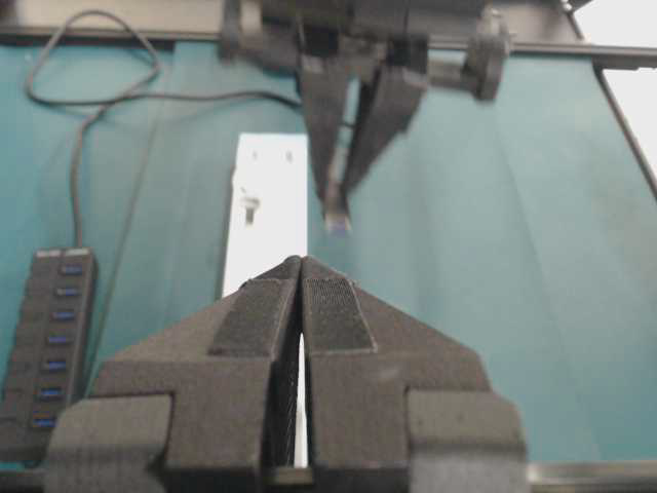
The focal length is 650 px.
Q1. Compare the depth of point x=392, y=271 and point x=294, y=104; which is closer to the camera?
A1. Point x=392, y=271 is closer.

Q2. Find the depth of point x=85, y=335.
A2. Looks like 467 millimeters.

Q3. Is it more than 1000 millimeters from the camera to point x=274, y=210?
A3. no

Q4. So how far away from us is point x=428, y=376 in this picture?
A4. About 81 millimeters.

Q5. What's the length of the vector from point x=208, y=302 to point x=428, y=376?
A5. Somewhere around 425 millimeters.

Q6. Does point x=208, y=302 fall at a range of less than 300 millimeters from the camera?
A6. no

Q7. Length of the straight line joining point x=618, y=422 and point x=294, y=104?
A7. Roughly 416 millimeters in a straight line.

